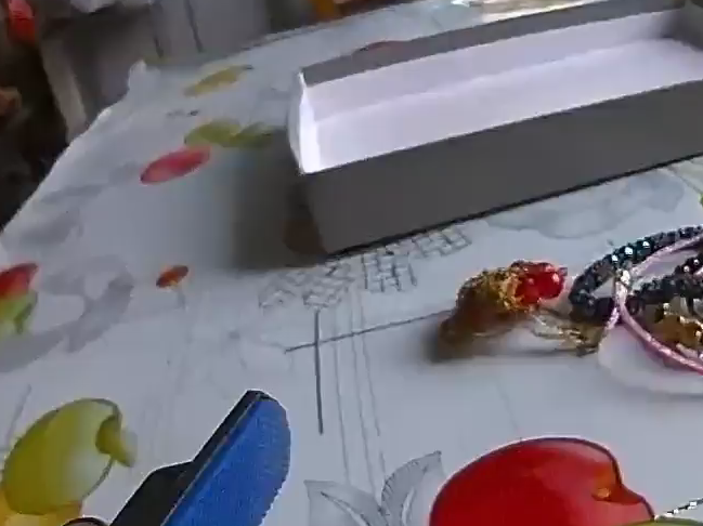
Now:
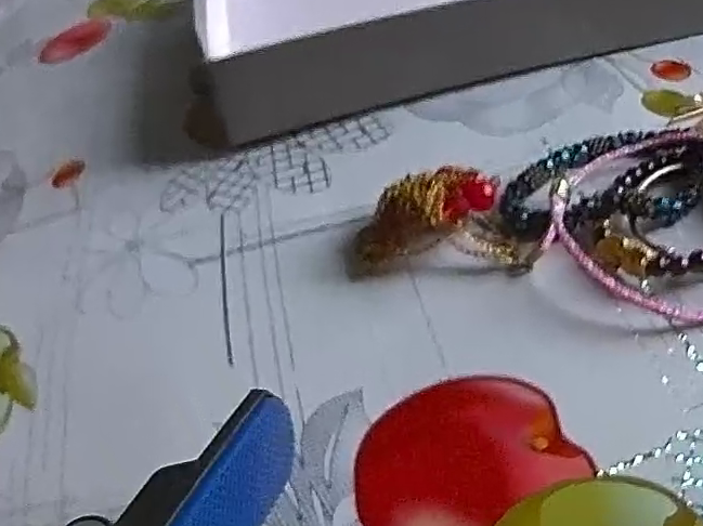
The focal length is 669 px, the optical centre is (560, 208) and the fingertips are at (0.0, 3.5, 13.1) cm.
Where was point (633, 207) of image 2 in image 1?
[690, 290]
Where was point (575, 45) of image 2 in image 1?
[640, 156]
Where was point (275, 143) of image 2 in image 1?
[366, 251]
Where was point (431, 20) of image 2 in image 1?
[506, 135]
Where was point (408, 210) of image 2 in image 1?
[485, 298]
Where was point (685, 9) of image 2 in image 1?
out of view
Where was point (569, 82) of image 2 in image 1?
[635, 190]
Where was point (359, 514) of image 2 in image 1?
out of view
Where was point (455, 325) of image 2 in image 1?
[527, 397]
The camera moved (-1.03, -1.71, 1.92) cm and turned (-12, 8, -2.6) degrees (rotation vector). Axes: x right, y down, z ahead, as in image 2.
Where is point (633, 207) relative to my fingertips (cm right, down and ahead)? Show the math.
In image 1: (690, 290)
Lens distortion: small
Corrected for the turn = (690, 290) rotated by (12, -8, 2.6) degrees = (594, 153)
Disparity in y = 153 - 207 = -54 px
Pixels from centre = 153 - 208 = -55 px
Depth = (focal length * move down - pixels from centre * move ahead) / disparity = (669 * (-1.71) - (-55) * 1.92) / (-54) = (-1143.99 - (-105.6)) / (-54) = -1038.39 / (-54) = 19.2 cm
Right of the camera = (x - centre x) * depth / focal length = (633 - 560) * 19.2 / 669 = 2.1 cm
Down from the camera = (y - centre y) * depth / focal length = (207 - 208) * 19.2 / 669 = 0.0 cm
From the fingertips = (right, down, depth) - fingertips = (2.1, 0.0, 19.2) - (0.0, 3.5, 13.1) = (2.1, -3.5, 6.1) cm
If I closed now, would that point be between the fingertips? no
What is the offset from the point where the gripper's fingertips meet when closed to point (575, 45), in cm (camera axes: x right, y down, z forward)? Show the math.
In image 1: (640, 156)
Lens distortion: too large to triangulate
Estimated depth ~ 27.2 cm
Right of the camera = (x - centre x) * depth / focal length = (575 - 560) * 27.2 / 669 = 0.6 cm
Down from the camera = (y - centre y) * depth / focal length = (45 - 208) * 27.2 / 669 = -6.6 cm
From the fingertips = (right, down, depth) - fingertips = (0.6, -6.6, 27.2) - (0.0, 3.5, 13.1) = (0.6, -10.1, 14.1) cm
If I closed now, would that point be between the fingertips? no
